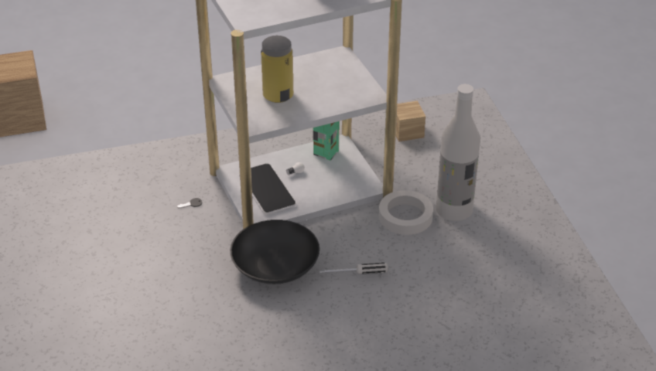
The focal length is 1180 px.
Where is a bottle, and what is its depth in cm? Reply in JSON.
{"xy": [459, 161], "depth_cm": 228.8}
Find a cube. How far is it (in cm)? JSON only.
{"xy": [410, 121], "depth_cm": 255.9}
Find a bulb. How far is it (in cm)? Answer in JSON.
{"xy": [295, 168], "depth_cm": 246.2}
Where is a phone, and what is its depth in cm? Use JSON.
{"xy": [270, 190], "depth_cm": 242.2}
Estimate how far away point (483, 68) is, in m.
4.147
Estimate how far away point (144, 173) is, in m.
2.503
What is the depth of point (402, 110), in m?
2.575
